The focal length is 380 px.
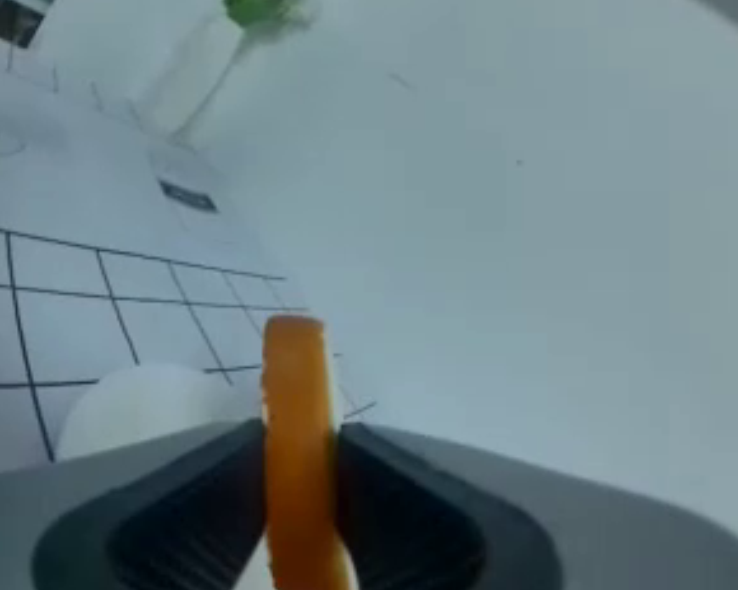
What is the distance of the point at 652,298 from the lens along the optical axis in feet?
1.062

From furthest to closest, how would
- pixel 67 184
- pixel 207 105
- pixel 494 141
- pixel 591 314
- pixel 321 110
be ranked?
pixel 207 105 → pixel 321 110 → pixel 494 141 → pixel 591 314 → pixel 67 184

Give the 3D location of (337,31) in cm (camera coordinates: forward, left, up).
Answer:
(47.3, 3.6, 38.0)

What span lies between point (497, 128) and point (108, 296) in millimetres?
403

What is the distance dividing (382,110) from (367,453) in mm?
433

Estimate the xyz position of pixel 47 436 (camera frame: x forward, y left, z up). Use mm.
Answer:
(149, 155, -78)

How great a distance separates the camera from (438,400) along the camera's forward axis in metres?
0.408

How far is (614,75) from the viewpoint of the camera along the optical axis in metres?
0.329

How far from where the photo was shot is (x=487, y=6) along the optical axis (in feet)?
1.252

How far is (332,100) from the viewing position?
47.5 cm

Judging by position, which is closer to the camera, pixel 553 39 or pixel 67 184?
pixel 67 184

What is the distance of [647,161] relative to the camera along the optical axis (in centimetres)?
32.1

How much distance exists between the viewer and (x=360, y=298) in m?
0.450

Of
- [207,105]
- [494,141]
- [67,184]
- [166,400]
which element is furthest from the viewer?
[207,105]

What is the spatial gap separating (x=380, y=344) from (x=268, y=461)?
330mm

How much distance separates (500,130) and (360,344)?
11.17 inches

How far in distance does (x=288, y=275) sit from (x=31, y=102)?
1.252 feet

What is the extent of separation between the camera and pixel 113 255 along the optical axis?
0.881 ft

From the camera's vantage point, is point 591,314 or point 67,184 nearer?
point 67,184

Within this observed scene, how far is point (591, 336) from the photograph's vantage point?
347mm

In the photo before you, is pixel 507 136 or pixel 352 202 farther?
pixel 352 202

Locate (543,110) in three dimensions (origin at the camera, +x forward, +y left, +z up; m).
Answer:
(0.363, -0.189, 0.186)

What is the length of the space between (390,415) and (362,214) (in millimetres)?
233
